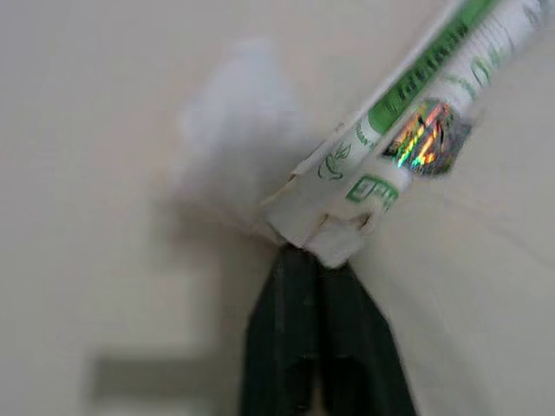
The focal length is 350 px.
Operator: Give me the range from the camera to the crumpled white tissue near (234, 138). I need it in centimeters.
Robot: 10.2 cm
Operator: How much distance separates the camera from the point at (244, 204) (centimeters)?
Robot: 9.7 cm
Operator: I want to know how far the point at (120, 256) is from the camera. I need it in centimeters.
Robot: 9.8 cm
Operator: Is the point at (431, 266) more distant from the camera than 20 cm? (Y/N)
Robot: N
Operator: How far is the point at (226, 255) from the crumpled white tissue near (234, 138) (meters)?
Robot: 0.034 m
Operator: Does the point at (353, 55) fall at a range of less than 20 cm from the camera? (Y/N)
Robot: Y
